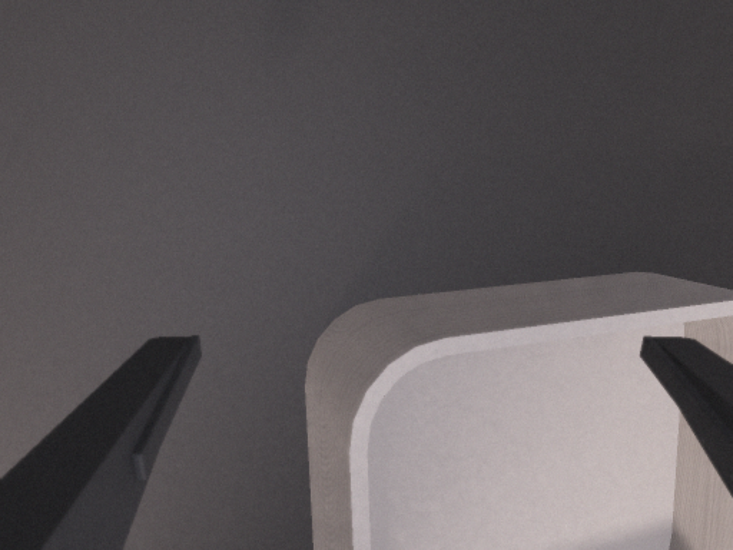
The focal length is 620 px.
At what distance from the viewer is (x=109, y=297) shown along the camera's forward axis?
0.561ft

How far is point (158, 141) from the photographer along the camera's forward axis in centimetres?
16.8

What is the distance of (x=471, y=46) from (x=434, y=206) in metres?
0.05

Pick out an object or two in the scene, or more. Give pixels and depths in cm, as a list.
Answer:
- tray [514, 420]: 21.7 cm

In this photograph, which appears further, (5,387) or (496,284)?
(496,284)

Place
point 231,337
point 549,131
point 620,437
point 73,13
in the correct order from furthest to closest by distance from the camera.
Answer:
1. point 620,437
2. point 549,131
3. point 231,337
4. point 73,13

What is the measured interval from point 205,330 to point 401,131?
3.29 inches

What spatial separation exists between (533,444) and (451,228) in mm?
84

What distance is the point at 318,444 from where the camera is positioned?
18.2 cm

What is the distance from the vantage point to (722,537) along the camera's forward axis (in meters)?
0.23

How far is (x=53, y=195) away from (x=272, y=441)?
0.311 ft

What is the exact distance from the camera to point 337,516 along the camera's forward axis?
16.7 centimetres

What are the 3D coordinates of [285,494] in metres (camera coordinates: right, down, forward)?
(-0.026, 0.070, 0.198)

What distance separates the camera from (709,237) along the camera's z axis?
0.23 metres

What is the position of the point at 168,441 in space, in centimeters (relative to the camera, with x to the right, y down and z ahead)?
(-5.8, 4.9, 18.3)

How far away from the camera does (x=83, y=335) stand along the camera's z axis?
0.17 m

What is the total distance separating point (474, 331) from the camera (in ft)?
0.51

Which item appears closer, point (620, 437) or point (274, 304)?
point (274, 304)
